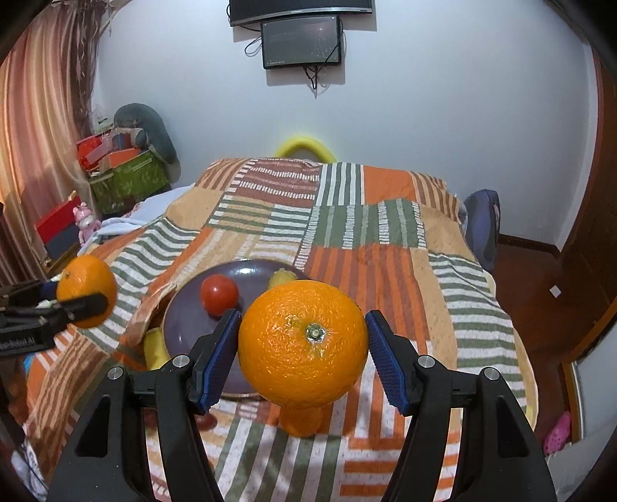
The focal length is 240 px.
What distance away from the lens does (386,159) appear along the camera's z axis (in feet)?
3.847

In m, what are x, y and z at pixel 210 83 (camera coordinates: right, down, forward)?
(-0.534, -1.007, 1.053)

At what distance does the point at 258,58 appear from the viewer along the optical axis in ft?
3.063

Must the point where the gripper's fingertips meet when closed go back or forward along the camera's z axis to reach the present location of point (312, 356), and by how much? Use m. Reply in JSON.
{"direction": "back", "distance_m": 0.041}

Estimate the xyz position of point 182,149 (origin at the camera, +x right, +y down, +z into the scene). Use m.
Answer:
(-0.804, -0.718, 1.349)

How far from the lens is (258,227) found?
44.8cm

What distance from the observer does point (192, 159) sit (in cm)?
139.1

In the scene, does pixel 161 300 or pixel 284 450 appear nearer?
pixel 284 450

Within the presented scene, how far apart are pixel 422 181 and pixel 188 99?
4.661 feet

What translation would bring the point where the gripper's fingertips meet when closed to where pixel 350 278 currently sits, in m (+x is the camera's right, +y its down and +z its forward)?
(0.067, -0.005, 0.198)

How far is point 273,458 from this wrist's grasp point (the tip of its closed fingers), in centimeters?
14.3

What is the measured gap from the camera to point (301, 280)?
0.115 metres

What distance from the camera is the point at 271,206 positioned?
0.487m

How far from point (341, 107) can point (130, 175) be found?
4.218ft

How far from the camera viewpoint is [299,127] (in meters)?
1.164

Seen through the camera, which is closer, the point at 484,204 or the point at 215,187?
the point at 215,187

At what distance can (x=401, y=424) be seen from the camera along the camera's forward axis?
16.8 cm

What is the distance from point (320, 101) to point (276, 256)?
41.39 inches

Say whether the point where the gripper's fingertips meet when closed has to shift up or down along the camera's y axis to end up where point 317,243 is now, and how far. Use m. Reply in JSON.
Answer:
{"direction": "up", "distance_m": 0.057}

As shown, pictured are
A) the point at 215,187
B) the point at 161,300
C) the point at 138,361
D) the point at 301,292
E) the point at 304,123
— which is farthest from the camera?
the point at 304,123

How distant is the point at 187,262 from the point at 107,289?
0.217 m

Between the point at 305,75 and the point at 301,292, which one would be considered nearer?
the point at 301,292

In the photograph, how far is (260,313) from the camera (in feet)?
0.332

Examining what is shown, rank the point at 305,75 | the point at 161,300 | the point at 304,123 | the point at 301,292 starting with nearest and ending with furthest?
the point at 301,292 < the point at 161,300 < the point at 305,75 < the point at 304,123

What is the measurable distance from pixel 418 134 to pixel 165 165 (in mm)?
1655

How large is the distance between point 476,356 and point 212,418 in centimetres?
29.3

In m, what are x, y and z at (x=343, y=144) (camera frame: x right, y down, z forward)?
(0.225, -0.602, 1.176)
